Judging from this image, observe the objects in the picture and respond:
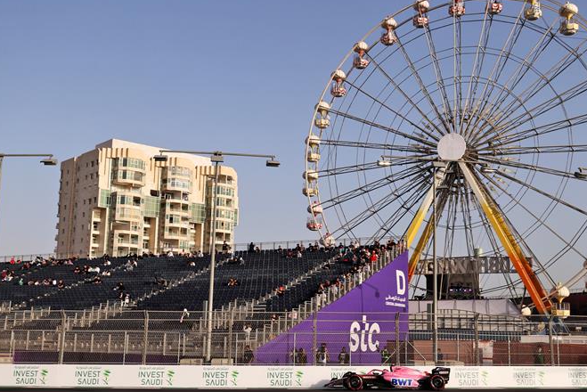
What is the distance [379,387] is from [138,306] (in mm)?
19803

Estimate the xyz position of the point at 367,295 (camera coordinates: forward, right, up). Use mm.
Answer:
(37365, 3894, -5233)

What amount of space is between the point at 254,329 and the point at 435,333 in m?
6.85

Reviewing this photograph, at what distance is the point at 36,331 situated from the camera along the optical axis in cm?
2515

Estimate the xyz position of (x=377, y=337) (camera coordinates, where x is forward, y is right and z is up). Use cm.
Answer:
(2864, 339, -571)

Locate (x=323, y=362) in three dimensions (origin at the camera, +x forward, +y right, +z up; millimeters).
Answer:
(24956, 1067, -5854)

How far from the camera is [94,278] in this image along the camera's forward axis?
4729cm

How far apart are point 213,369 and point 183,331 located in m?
1.64

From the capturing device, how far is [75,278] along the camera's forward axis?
4930 cm

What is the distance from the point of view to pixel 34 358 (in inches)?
998

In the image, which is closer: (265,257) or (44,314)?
(44,314)

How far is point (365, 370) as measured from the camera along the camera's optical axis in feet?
80.1

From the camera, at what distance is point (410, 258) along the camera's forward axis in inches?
1898

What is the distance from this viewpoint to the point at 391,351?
25.6 meters

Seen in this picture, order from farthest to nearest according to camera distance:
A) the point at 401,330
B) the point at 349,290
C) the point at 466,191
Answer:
the point at 466,191, the point at 349,290, the point at 401,330

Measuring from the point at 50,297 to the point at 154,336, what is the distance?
898 inches

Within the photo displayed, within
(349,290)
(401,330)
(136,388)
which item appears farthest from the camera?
(349,290)

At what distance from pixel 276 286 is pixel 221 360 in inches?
623

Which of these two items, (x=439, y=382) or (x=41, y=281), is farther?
(x=41, y=281)

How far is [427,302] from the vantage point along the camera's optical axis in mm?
58913

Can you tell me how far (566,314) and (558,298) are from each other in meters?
2.57

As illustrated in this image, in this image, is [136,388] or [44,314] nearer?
[136,388]

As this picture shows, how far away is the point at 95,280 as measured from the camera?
46938 millimetres
